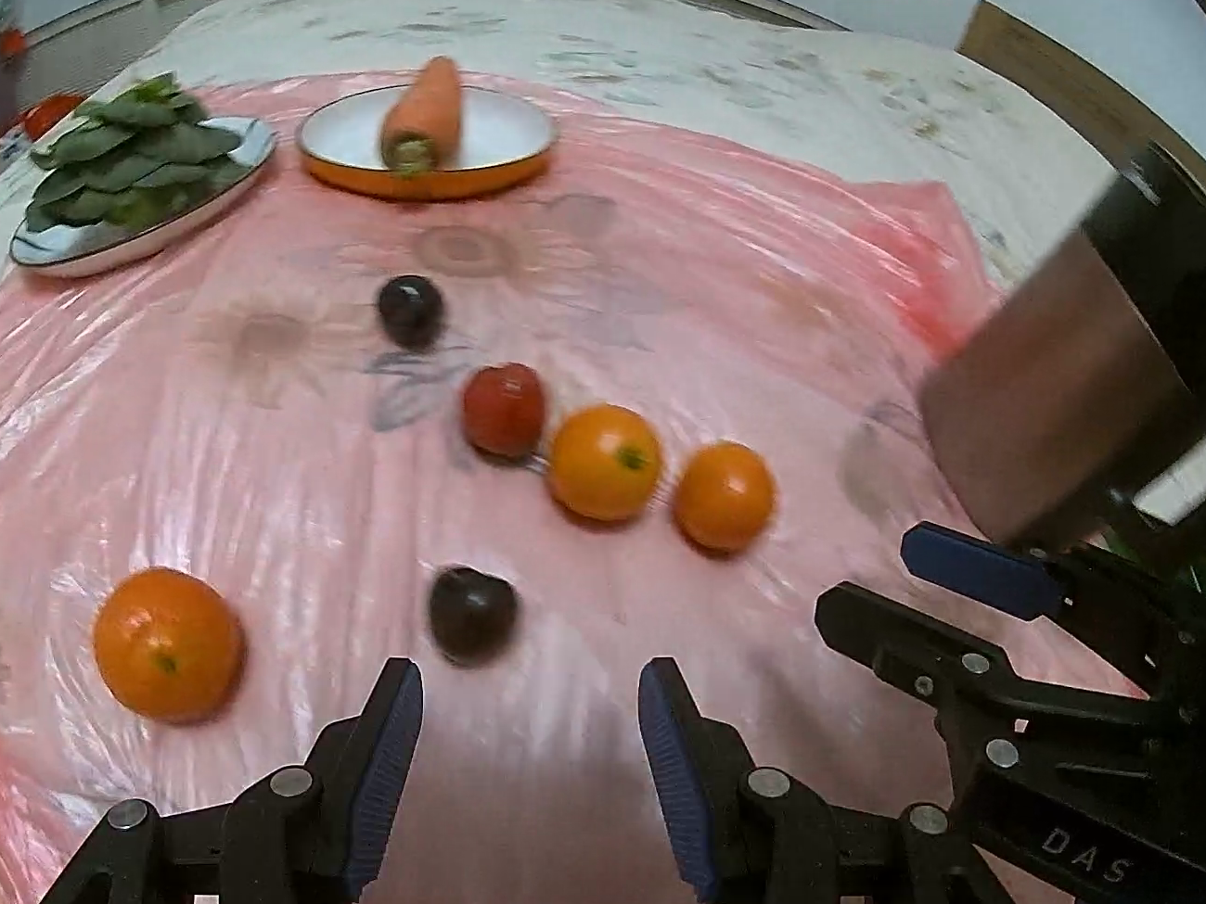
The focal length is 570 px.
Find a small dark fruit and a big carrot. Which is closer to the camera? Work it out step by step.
Small dark fruit: pixel (473, 610), depth ≈ 15.4 cm
Big carrot: pixel (421, 129), depth ≈ 25.0 cm
Compare the depths: 15.4 < 25.0
Closer: small dark fruit
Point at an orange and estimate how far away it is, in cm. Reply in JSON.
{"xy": [169, 639], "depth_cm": 12.7}
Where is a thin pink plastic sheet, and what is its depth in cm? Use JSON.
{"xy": [210, 409], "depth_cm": 18.7}
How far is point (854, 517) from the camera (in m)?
0.208
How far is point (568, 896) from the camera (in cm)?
13.6
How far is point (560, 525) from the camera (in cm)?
19.2
